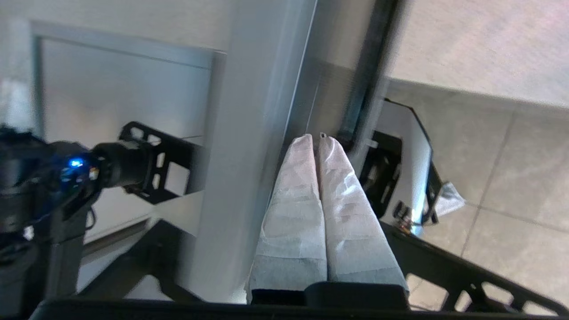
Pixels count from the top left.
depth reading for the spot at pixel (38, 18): 22.5 in
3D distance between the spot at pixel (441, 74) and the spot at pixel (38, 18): 29.3 in
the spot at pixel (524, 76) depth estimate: 11.3 in
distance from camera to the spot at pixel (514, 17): 11.0 in
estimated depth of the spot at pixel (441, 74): 12.3 in
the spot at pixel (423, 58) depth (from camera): 12.5 in
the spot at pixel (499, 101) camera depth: 11.9 in
